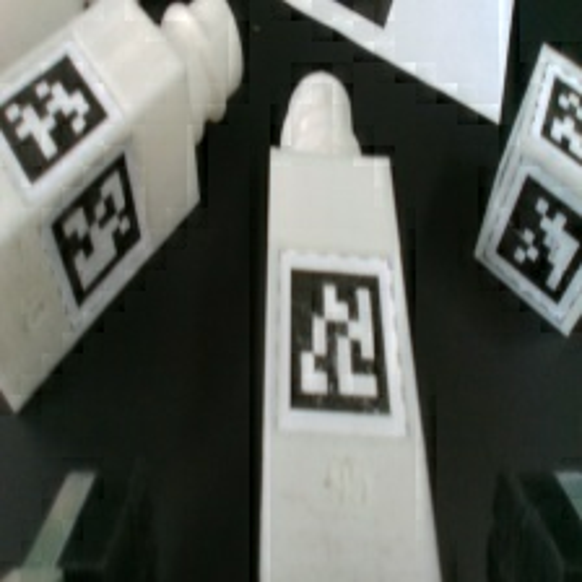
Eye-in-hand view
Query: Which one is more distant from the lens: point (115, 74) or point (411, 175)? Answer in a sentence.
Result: The farther one is point (411, 175).
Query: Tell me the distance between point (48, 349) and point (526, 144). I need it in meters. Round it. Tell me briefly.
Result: Looks like 0.13m.
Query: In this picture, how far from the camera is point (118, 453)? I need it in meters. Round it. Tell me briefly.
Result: 0.10m from the camera.
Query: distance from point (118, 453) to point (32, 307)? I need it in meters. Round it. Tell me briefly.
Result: 0.03m
